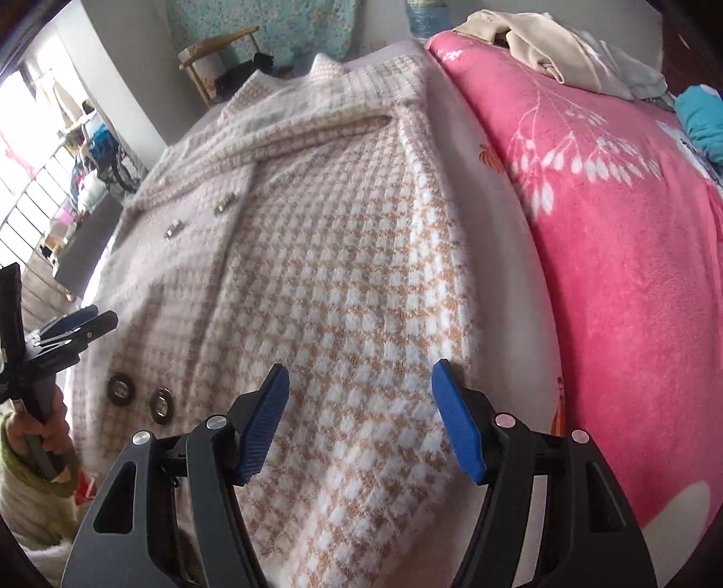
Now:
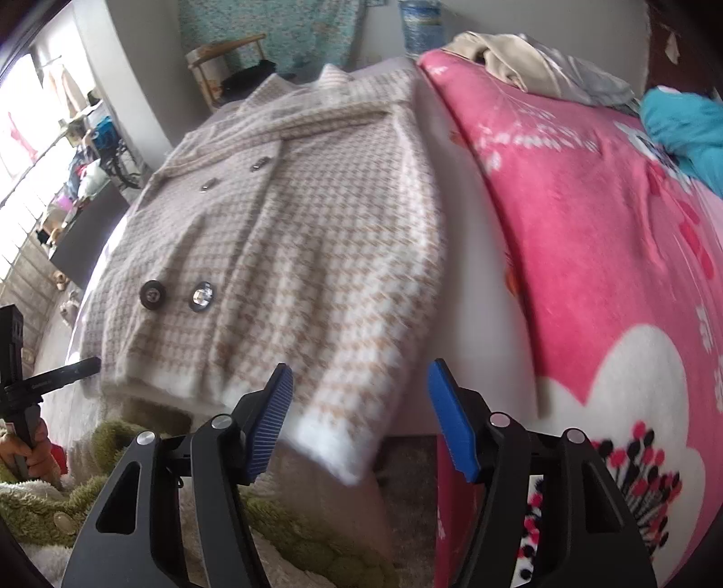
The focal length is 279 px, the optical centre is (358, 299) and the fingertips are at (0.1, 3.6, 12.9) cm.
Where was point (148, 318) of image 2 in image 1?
[118, 415]
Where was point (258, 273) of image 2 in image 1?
[219, 392]
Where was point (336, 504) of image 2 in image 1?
out of view
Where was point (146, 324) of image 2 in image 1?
[116, 421]
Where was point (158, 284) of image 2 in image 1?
[124, 377]
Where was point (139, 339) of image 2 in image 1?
[112, 437]
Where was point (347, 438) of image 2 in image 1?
out of view
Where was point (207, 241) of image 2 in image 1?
[163, 328]
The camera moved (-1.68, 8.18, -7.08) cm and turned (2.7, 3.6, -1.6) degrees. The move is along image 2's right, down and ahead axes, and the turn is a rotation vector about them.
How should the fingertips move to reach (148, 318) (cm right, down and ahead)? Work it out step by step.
In image 1: (118, 415)
Lens distortion: too large to triangulate
Depth by eye ~ 20.0 cm
Right of the camera ~ -19.1 cm
Down from the camera ~ 1.7 cm
Offset = (right, down, depth) - fingertips = (-19.1, 1.7, 20.0) - (0.1, 3.6, 12.9) = (-19.2, -1.9, 7.1) cm
Between the fingers? no
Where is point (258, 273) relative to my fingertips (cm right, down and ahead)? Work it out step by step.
In image 1: (219, 392)
Lens distortion: too large to triangulate
Depth by eye ~ 21.1 cm
Right of the camera ~ -8.0 cm
Down from the camera ~ -2.0 cm
Offset = (right, down, depth) - fingertips = (-8.0, -2.0, 21.1) - (0.1, 3.6, 12.9) = (-8.1, -5.6, 8.2) cm
Between the fingers? no
